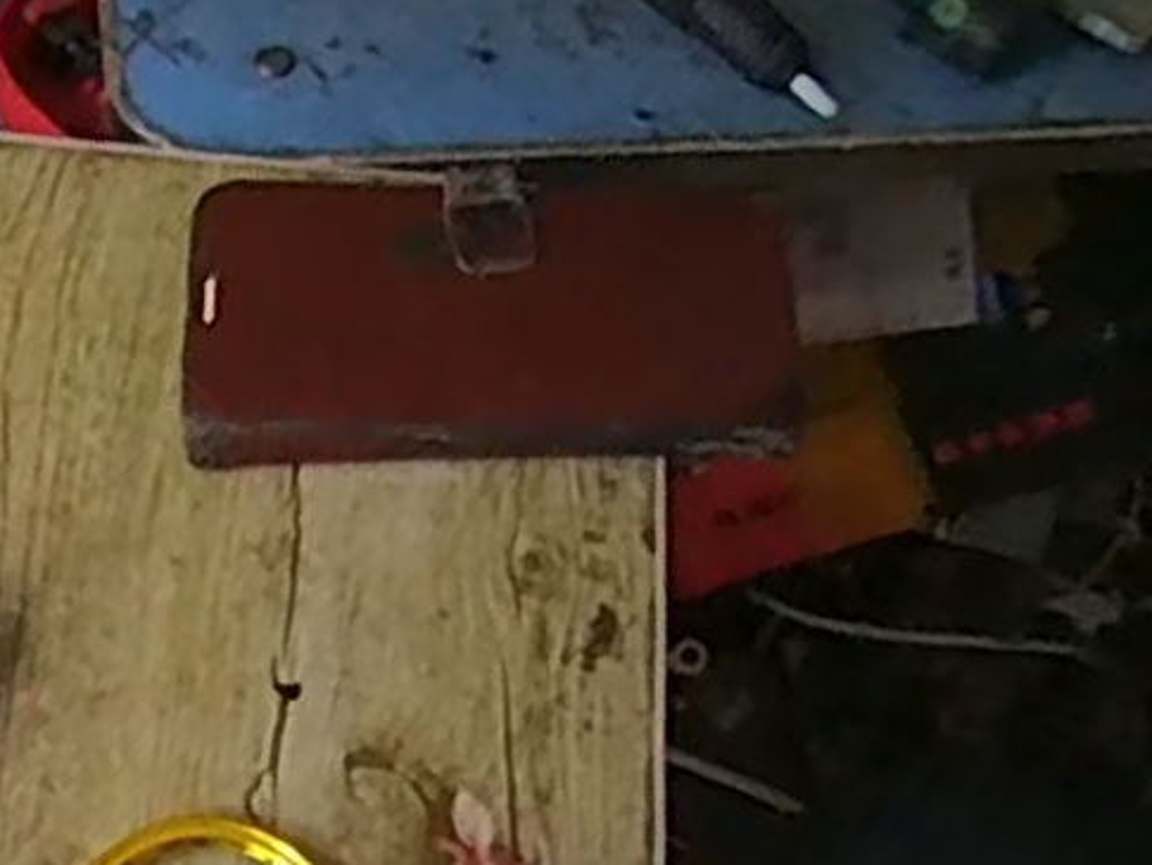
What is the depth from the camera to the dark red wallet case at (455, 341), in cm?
46.1
